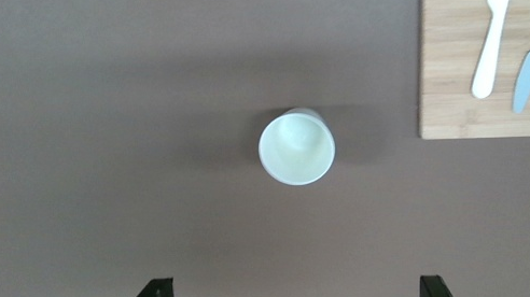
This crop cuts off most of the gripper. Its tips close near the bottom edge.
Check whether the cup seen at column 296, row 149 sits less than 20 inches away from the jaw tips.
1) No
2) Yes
2) Yes
